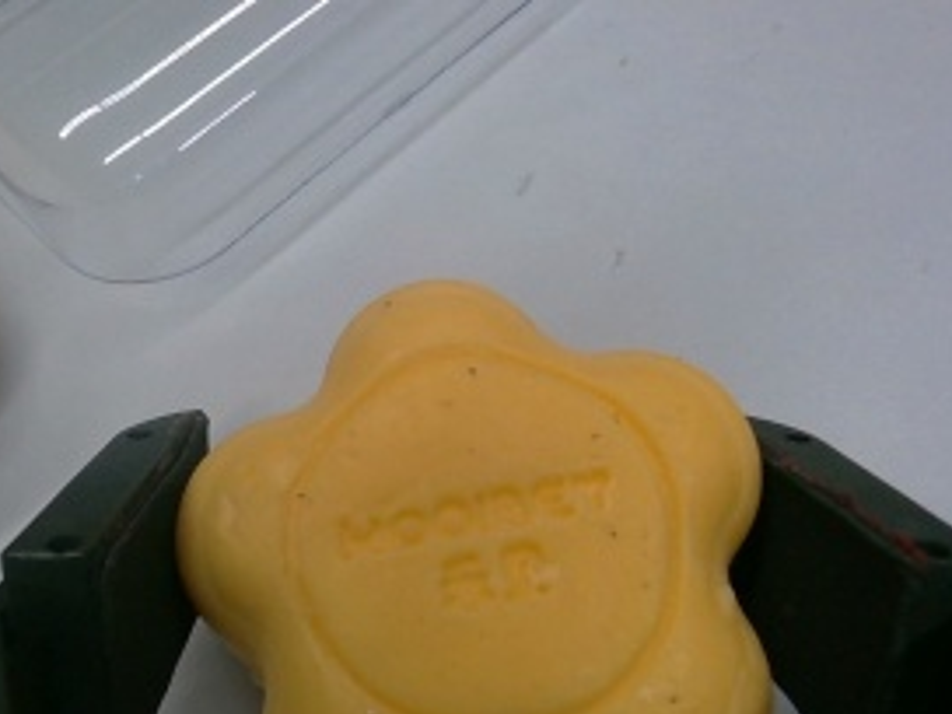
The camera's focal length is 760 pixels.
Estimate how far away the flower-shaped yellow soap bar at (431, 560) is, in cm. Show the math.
Actual span ≈ 5.0 cm
Endpoints: (183, 566), (729, 553)
Span in pixels = √((729 − 183)² + (566 − 553)²) = 546 px
Depth = focal length × actual span / span in pixels = 760 × 5.0 / 546 = 7.0 cm
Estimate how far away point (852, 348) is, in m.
0.12
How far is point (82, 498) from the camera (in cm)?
7.4
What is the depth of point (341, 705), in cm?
7.0
